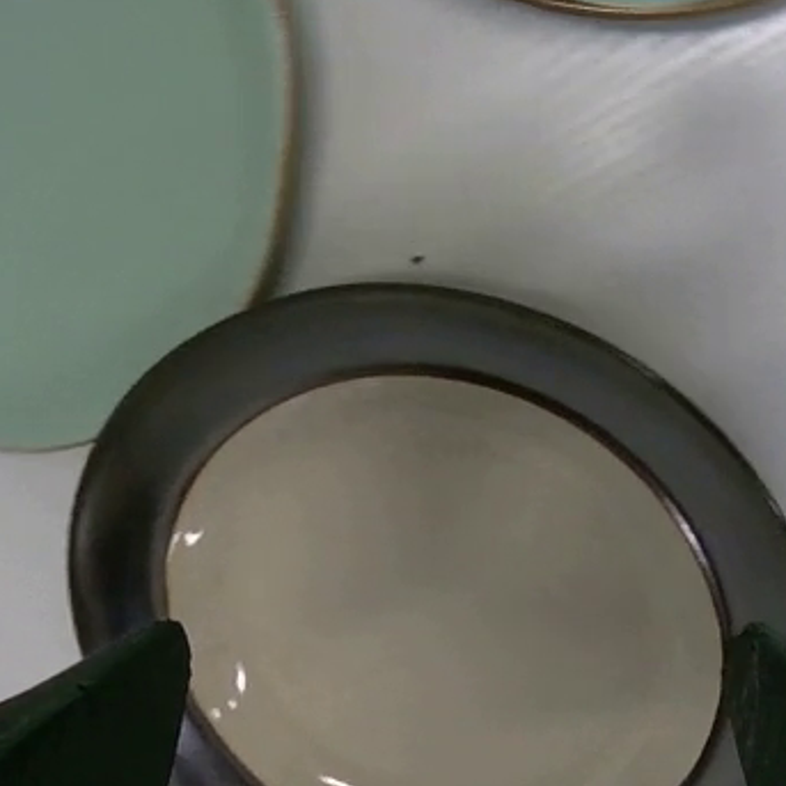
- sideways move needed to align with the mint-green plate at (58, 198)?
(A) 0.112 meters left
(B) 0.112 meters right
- A
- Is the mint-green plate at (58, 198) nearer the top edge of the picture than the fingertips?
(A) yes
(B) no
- A
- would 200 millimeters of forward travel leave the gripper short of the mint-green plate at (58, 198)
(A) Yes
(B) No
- B
